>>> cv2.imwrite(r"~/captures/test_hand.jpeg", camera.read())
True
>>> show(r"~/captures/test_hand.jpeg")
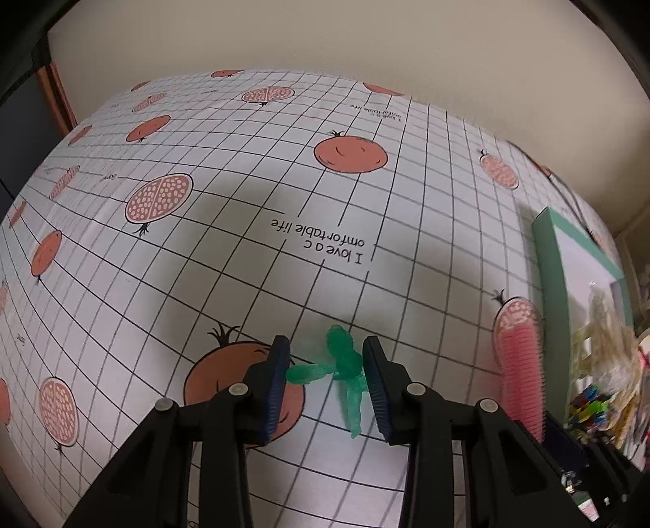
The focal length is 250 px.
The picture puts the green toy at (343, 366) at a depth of 4.9 in.
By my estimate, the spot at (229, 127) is 8.9 in from the camera.
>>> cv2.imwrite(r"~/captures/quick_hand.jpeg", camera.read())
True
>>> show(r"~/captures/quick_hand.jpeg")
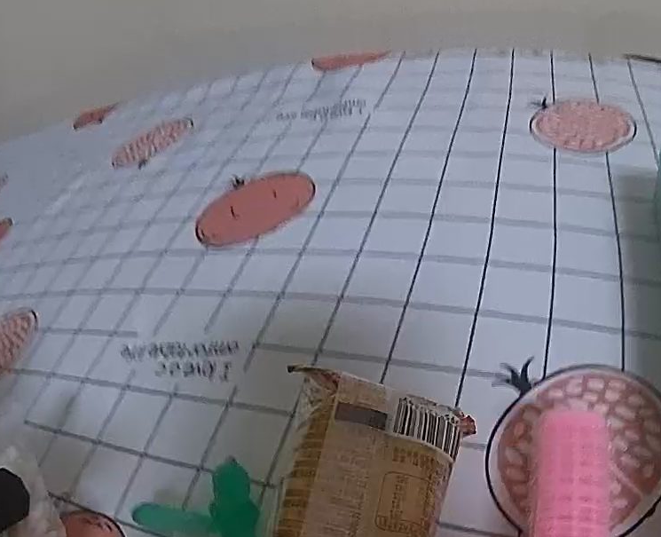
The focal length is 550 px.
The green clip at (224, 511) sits 6.6 in from the camera.
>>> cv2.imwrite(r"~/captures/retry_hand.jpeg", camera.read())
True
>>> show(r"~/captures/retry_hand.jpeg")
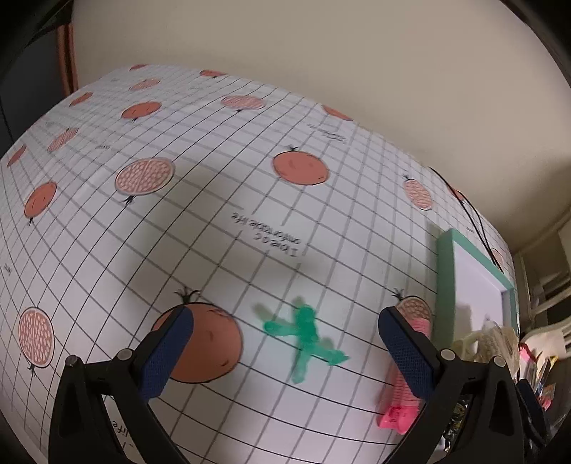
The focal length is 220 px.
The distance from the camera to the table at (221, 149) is 9.3 in.
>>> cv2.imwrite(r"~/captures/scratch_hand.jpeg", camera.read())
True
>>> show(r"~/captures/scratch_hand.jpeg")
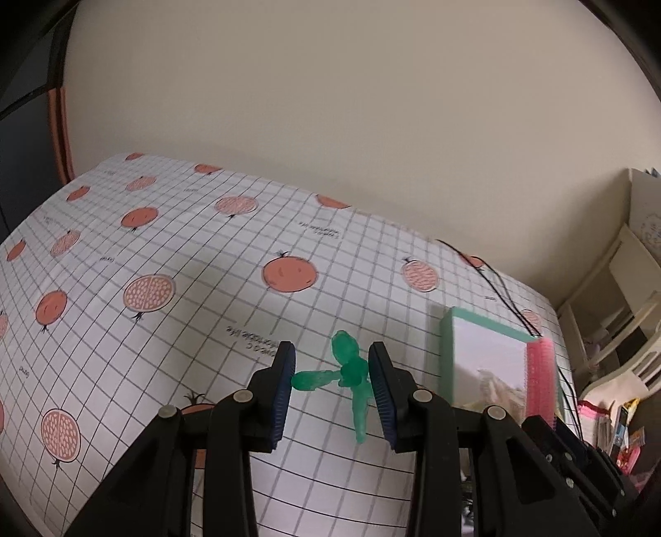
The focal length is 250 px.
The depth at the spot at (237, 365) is 8.9 in.
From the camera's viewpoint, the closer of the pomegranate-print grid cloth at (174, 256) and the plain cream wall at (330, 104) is the pomegranate-print grid cloth.
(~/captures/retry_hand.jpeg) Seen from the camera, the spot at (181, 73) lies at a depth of 13.6 in.
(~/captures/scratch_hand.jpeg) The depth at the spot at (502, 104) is 10.9 in.
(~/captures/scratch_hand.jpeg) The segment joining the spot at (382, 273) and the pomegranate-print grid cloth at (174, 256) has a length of 11.5 in.
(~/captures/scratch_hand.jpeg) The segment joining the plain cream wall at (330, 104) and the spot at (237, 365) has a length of 17.6 in.
